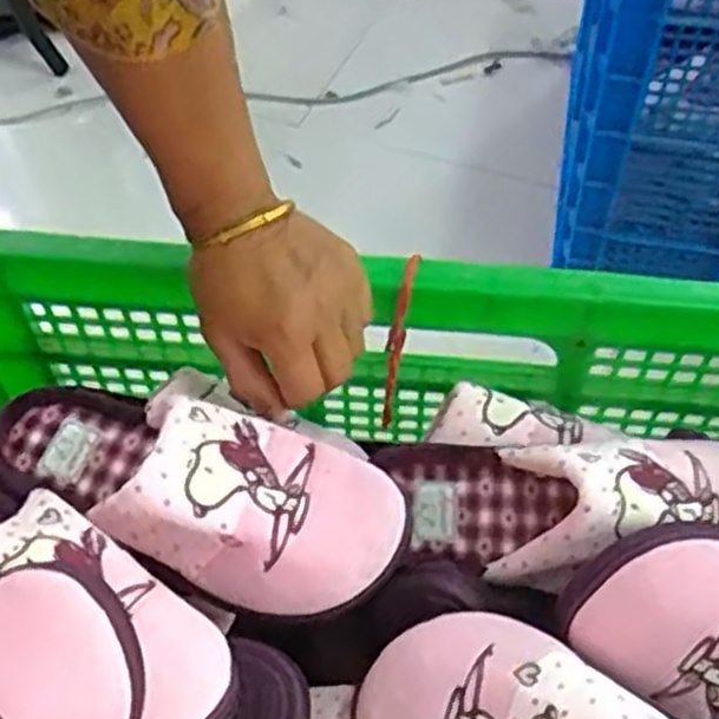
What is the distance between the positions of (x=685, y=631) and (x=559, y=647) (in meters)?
0.06

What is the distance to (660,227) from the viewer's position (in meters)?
1.08

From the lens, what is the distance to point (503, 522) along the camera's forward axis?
51.4cm

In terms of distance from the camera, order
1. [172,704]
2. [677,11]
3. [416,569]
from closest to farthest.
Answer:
[172,704] → [416,569] → [677,11]

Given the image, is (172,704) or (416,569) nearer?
(172,704)

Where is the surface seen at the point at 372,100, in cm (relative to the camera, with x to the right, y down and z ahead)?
(2.3, -43.0, 149.9)

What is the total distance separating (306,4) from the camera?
65.15 inches

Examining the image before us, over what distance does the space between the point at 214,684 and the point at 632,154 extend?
799mm

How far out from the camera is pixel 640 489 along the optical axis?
0.46m

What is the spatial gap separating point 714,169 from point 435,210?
1.565ft

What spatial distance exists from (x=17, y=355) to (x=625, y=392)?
412 millimetres

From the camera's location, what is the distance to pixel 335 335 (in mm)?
500

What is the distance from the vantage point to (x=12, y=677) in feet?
1.17

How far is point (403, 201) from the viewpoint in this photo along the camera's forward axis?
1402 millimetres

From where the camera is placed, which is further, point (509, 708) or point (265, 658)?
point (265, 658)

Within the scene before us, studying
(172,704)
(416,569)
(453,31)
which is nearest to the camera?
(172,704)

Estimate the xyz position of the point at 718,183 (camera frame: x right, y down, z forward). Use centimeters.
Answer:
(41.0, -20.0, 100.9)

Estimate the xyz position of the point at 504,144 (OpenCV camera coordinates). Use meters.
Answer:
(0.227, -0.333, 1.388)

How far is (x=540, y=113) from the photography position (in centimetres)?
144.7

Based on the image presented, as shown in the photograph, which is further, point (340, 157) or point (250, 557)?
point (340, 157)

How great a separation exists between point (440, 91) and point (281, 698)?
3.998ft

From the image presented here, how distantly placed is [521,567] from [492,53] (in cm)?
124.8

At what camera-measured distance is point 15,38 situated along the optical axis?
150.8 centimetres
